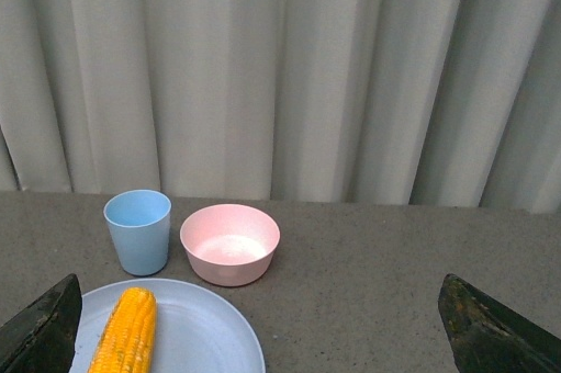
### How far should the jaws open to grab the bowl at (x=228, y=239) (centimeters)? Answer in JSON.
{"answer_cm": 11.4}

